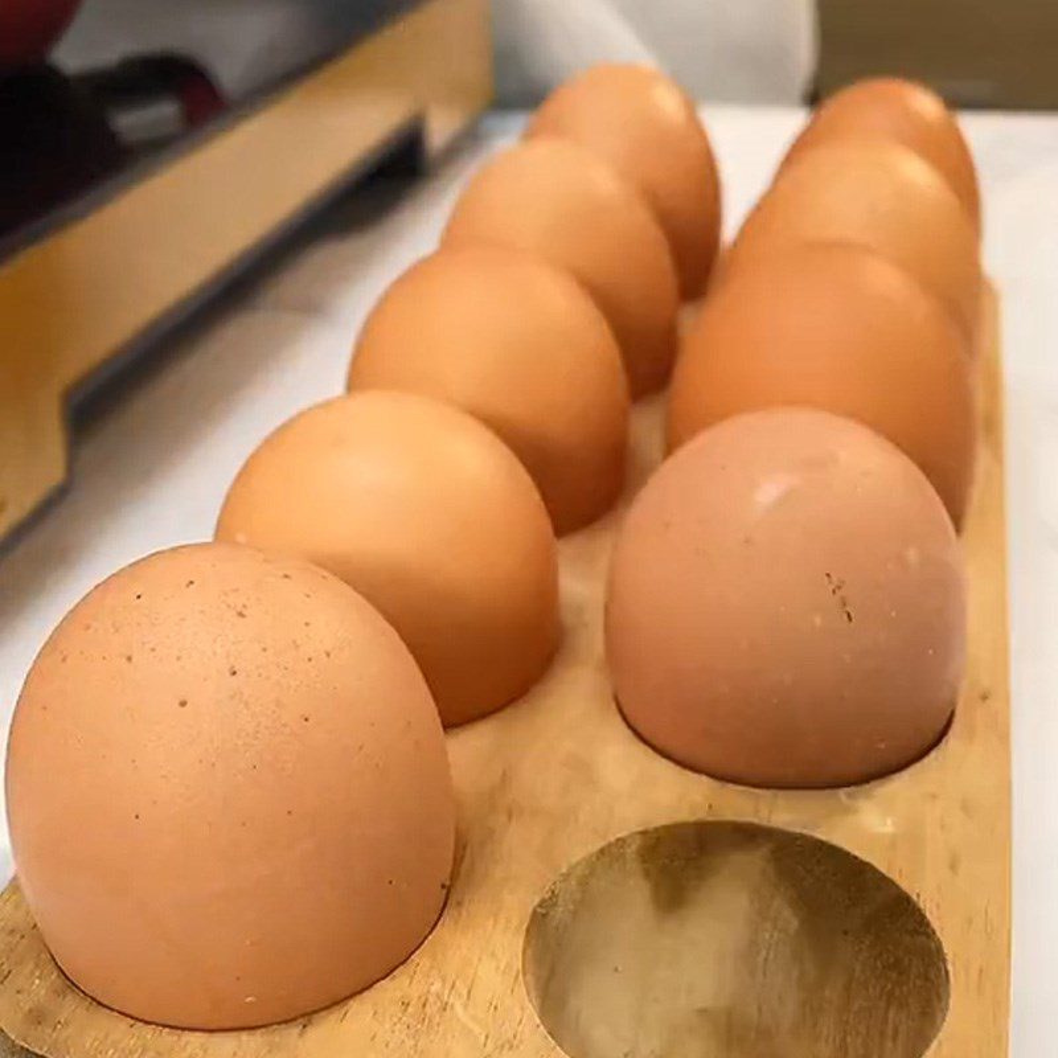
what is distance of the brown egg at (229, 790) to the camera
The brown egg at (229, 790) sits 248 mm from the camera.

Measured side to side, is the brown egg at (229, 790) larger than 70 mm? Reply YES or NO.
NO

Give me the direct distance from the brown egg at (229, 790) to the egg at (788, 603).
The Euclidean distance from the brown egg at (229, 790) to the egg at (788, 603) measures 69 mm.

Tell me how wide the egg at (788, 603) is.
To grasp the egg at (788, 603), the gripper must open about 44 mm.

